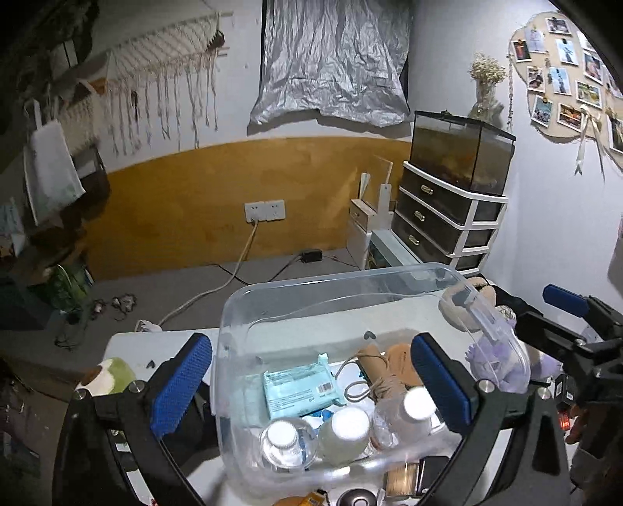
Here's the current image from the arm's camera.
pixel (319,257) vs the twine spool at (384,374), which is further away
Pixel (319,257)

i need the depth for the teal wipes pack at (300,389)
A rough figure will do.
15 in

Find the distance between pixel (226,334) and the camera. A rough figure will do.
10 in

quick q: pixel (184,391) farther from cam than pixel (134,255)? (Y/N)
N

